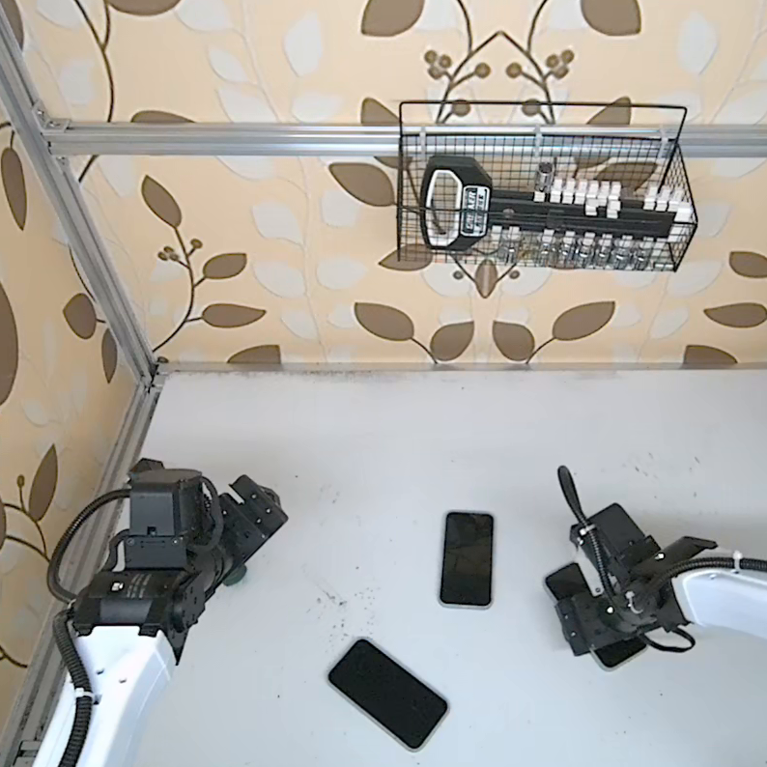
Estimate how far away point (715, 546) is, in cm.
67.2
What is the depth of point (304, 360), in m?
1.254
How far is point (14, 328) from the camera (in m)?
0.913
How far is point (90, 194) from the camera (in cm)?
101.5
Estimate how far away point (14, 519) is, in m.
0.921
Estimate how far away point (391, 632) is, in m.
0.928
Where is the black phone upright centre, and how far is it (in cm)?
(467, 555), 98.7 cm
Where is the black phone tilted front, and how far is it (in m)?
(394, 696), 0.869 m
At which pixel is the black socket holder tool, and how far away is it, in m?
(569, 222), 0.846 m
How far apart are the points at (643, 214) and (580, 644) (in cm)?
51.6
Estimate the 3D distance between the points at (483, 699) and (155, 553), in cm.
45.8
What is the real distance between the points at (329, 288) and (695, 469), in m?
0.640
